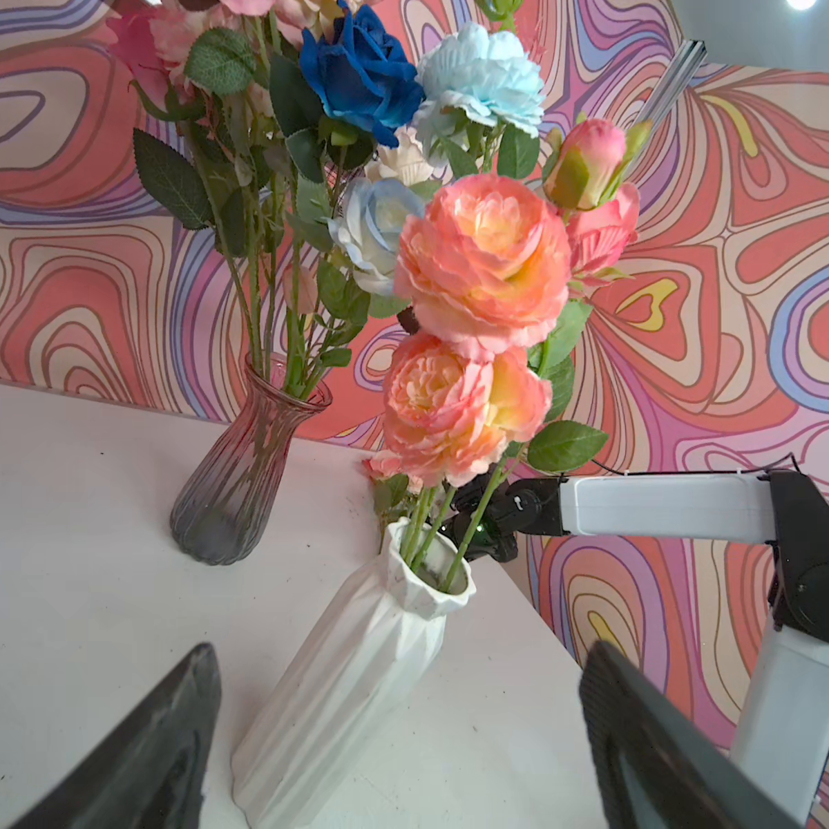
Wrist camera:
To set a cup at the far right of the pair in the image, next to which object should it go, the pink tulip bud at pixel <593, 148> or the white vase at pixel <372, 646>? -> the pink tulip bud
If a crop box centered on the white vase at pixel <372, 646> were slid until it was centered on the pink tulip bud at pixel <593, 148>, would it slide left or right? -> right
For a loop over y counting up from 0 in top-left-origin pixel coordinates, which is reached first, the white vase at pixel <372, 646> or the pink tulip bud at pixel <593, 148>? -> the pink tulip bud
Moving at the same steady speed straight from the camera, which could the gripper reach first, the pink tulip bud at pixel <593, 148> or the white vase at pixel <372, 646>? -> the pink tulip bud
